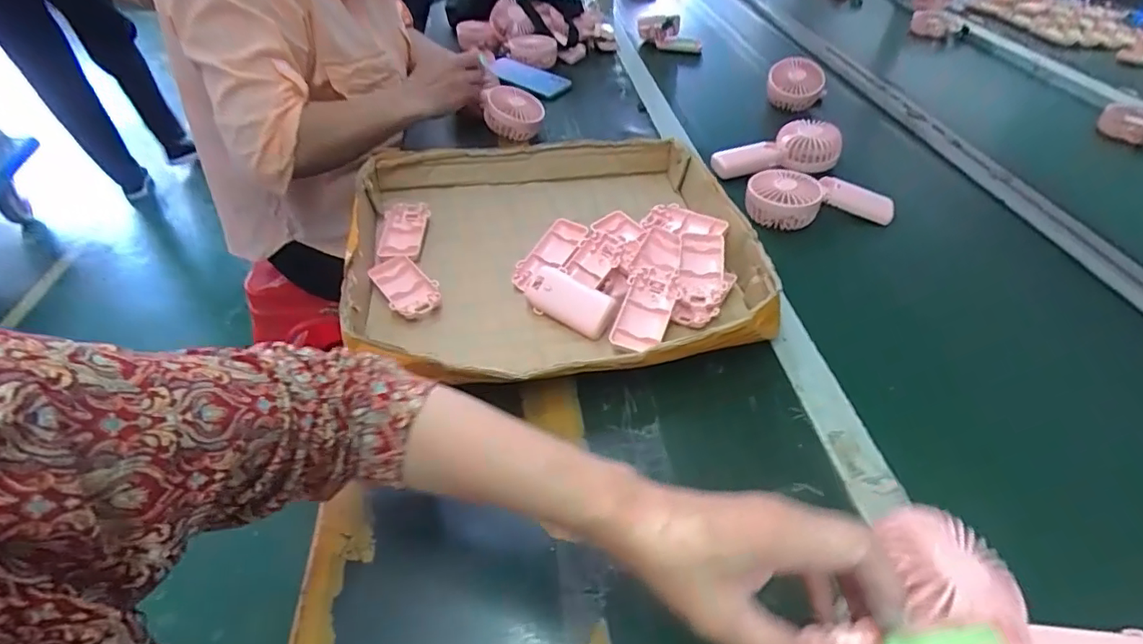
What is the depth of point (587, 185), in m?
0.571
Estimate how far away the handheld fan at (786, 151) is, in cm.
81.3
